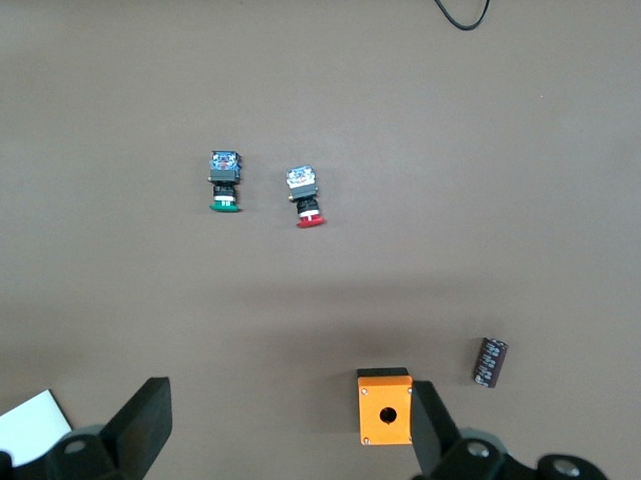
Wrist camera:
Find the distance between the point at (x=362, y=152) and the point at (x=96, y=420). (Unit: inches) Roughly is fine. 22
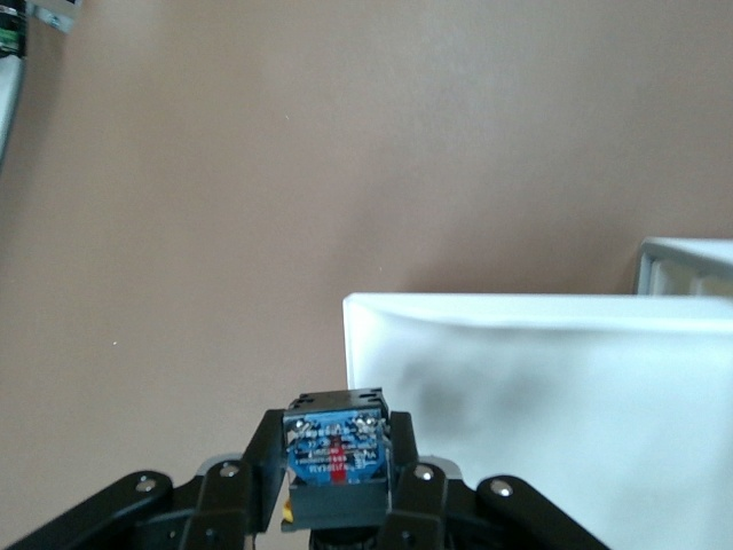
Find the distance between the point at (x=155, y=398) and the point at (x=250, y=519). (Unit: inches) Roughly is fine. 18
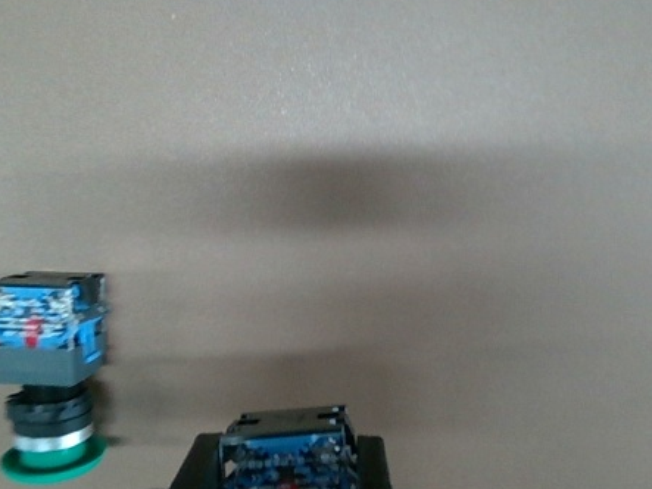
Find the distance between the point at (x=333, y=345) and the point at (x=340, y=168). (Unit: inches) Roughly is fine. 3
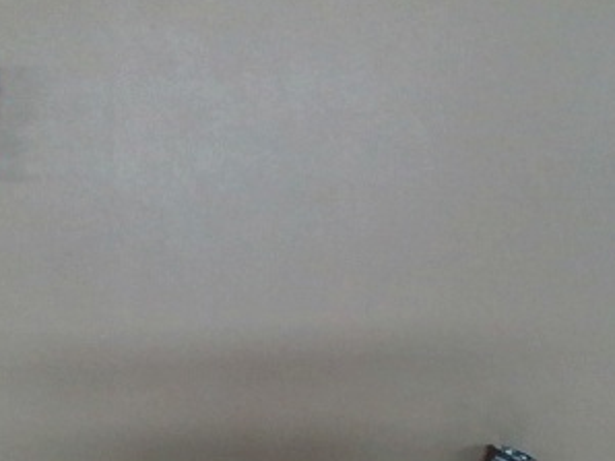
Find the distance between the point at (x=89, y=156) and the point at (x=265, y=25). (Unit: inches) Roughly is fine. 6
